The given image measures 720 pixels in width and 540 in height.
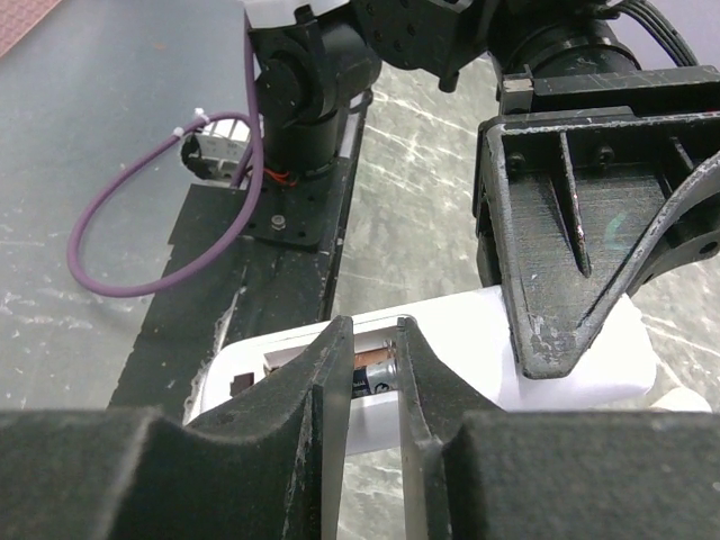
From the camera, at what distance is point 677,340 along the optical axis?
396 millimetres

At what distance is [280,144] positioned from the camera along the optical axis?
0.400 meters

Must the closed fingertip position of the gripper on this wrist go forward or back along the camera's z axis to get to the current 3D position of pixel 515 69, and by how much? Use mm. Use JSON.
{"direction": "forward", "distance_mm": 65}

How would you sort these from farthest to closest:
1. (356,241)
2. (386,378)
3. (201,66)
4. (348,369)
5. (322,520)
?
(201,66) → (356,241) → (386,378) → (348,369) → (322,520)

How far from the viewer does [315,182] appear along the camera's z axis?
432 mm

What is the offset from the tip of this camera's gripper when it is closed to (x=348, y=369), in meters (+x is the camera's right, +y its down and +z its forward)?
(-0.007, 0.008, -0.021)

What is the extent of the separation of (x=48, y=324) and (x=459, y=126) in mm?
412

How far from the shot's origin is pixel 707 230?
0.179m

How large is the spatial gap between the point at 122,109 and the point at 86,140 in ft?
0.155

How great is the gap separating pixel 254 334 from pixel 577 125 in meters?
0.262

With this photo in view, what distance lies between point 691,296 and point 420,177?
0.896ft

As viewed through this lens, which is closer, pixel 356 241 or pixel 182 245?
pixel 182 245

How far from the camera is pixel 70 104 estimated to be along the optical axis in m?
0.461

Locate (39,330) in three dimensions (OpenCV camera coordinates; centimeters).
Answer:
(-21.2, 4.0, 33.5)

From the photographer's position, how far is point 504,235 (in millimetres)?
147

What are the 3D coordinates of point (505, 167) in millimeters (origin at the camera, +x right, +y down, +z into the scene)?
(49, -35, 162)

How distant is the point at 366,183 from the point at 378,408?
332 mm

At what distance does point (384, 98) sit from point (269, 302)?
0.928 feet

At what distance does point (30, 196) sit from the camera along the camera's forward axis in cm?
39.7

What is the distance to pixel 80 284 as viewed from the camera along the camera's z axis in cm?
34.2

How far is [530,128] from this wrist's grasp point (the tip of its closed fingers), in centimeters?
8.3

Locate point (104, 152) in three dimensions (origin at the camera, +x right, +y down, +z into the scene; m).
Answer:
(-0.219, -0.101, 0.432)

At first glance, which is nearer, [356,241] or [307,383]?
[307,383]

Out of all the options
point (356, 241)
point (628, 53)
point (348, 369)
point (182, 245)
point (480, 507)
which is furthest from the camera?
point (356, 241)

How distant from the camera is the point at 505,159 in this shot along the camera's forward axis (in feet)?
0.527

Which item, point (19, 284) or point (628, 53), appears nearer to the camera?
point (628, 53)

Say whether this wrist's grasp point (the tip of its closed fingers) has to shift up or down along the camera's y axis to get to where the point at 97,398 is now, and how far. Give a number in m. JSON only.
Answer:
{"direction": "down", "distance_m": 0.062}
